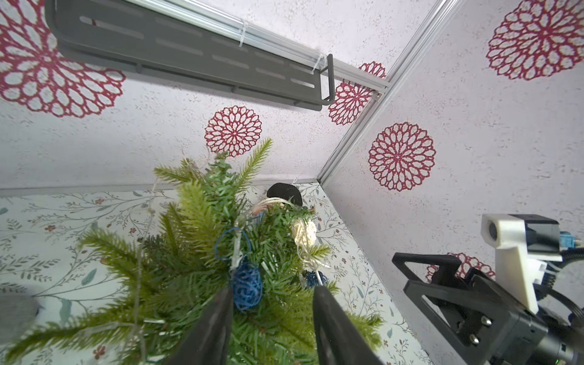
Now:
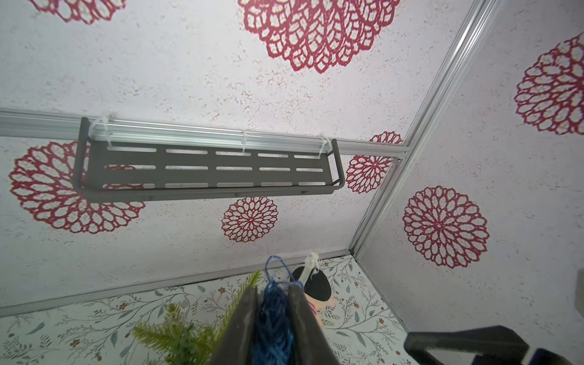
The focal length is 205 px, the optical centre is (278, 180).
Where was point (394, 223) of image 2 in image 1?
[361, 155]
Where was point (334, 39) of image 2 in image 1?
out of view
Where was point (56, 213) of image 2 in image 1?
[6, 80]
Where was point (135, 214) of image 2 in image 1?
[110, 102]
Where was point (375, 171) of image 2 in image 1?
[355, 103]
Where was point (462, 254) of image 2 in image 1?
[410, 180]
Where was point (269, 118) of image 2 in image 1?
[270, 12]
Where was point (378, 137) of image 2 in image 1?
[366, 66]
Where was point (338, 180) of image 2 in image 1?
[328, 97]
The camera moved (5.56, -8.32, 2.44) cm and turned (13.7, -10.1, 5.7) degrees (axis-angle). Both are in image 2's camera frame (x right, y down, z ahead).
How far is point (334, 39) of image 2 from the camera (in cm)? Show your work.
Same point in image 1: out of view, so can't triangulate
Estimated depth ≈ 40.4 cm
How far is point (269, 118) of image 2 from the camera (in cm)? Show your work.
Same point in image 1: (270, 12)
Lens distortion: small, but non-square pixels can throw off triangulation
Estimated depth ≈ 44.2 cm
